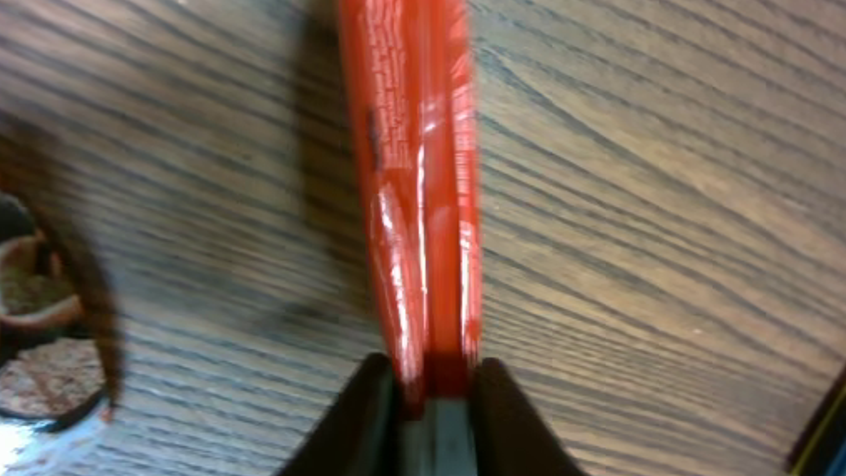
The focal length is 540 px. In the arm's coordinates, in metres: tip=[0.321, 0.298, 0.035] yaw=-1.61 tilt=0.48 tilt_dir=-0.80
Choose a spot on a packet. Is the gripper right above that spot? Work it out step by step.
Packet: at (9, 401)
Spot straight below the gripper: (439, 383)
Offset right in the image ~ -0.071 m
Offset up in the image ~ -0.003 m
Image right, in the arm's axes = (cos(yaw), sin(yaw)) = (cos(-1.61), sin(-1.61)) = (-0.039, -0.999)
Image up, in the arm's axes = (-sin(yaw), cos(yaw)) = (0.999, -0.039)
Move = offset right * image right + offset up * image up = -0.071 * (-0.039, -0.999) + (-0.003) * (0.999, -0.039) = (0.000, 0.071) m
Target = tip + move = (0.321, 0.298) + (0.000, 0.071) = (0.321, 0.369) m
Length of the move = sqrt(0.000**2 + 0.071**2) = 0.071 m
Lined up (within 0.02 m)? 0.071 >= 0.02, so no
